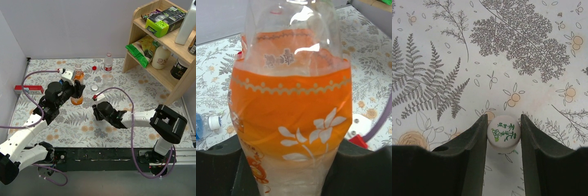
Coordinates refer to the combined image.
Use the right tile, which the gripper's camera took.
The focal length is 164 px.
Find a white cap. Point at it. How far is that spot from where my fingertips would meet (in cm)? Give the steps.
Where the fingertips would meet: at (504, 119), depth ~ 14.9 cm
White cap: at (503, 134), depth ~ 13.2 cm
Ahead = object depth - fingertip depth = 13.2 - 14.9 = -1.7 cm
Right of the fingertips ~ -0.1 cm
Down from the fingertips ~ 1.0 cm
Total distance = sqrt(ahead**2 + right**2 + down**2) = sqrt((-1.7)**2 + (-0.1)**2 + 1.0**2) = 2.0 cm
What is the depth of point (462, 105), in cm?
18.9
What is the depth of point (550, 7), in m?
0.191
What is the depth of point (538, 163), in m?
0.069
